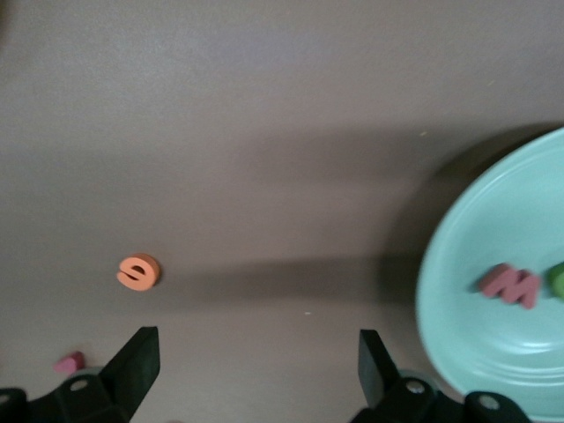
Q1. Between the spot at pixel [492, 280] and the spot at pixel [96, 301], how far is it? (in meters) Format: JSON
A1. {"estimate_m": 0.274}

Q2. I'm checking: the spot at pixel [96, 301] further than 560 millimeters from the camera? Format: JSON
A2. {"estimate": false}

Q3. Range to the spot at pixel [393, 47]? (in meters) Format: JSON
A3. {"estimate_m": 0.186}

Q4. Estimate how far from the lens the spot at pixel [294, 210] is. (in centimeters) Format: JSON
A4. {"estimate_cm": 21.9}

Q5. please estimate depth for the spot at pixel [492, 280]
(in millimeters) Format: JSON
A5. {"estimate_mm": 215}

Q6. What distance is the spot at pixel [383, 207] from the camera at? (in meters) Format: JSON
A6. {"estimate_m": 0.215}

